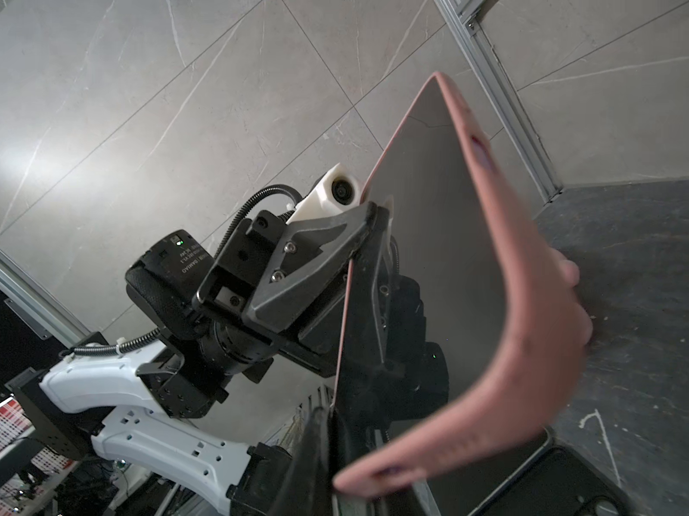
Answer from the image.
(1) Would you say pixel (582, 457) or pixel (72, 109) is farther from the camera?
Solution: Pixel (72, 109) is deeper.
